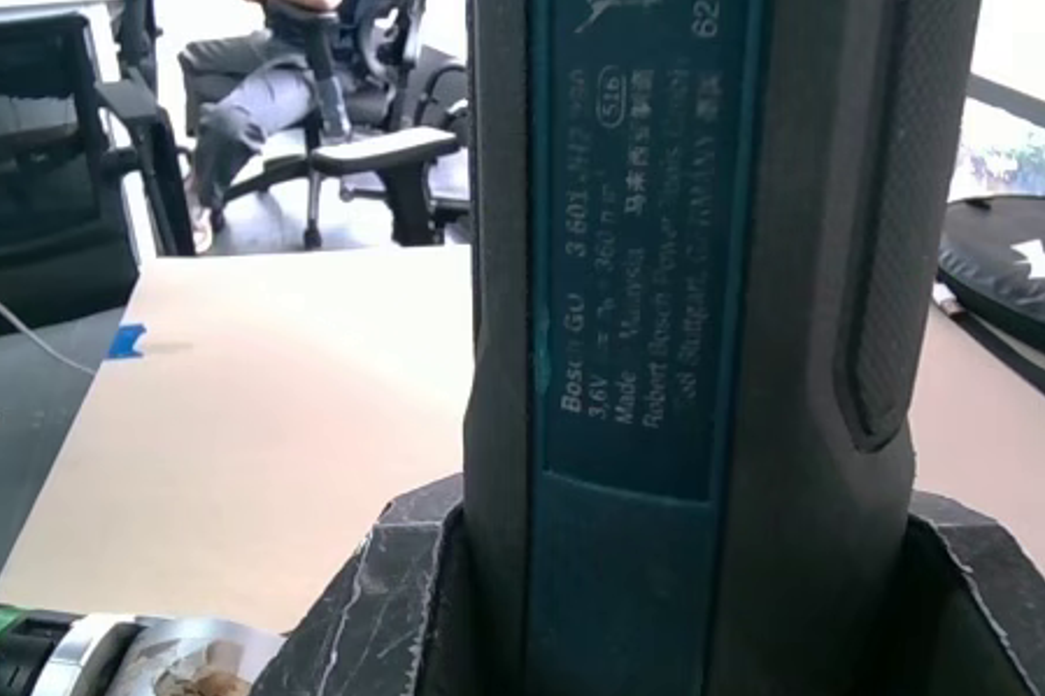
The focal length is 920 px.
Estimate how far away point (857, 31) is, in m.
0.056
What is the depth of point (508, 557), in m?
0.072
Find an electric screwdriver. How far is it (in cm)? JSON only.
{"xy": [724, 33], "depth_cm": 5.6}
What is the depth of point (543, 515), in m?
0.068
